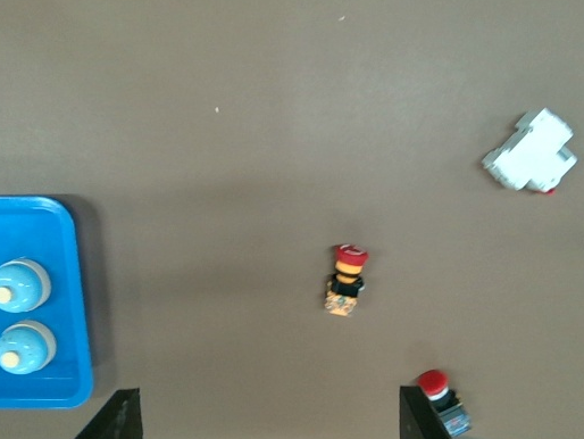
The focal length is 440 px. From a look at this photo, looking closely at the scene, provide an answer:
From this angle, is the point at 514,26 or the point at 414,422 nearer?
the point at 414,422

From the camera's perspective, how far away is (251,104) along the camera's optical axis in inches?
19.48

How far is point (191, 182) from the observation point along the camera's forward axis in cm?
51.3

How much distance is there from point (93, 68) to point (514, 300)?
1.825 ft

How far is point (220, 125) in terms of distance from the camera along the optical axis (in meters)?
0.50

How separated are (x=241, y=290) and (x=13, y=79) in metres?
0.35

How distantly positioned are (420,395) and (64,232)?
47.1cm

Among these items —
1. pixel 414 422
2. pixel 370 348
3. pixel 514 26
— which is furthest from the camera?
pixel 370 348

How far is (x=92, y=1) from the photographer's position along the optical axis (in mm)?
484

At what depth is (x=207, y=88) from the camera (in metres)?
0.49

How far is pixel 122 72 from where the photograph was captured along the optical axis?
1.625ft

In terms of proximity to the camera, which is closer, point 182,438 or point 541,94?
point 541,94

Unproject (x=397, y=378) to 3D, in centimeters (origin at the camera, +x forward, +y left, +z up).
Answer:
(54.3, -13.2, -20.0)

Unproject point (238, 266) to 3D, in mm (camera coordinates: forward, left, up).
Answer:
(527, 64, -57)

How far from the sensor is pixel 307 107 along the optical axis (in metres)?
0.49

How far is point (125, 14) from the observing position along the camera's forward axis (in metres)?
0.48

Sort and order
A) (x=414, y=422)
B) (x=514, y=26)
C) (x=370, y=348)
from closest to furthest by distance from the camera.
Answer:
(x=414, y=422) < (x=514, y=26) < (x=370, y=348)

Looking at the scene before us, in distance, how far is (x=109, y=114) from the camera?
1.654ft

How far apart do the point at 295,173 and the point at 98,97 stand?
239mm

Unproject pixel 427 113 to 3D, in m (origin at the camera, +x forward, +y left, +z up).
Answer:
(0.488, -0.151, 0.117)

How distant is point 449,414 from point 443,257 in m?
0.19

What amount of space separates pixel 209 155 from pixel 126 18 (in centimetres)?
17.0
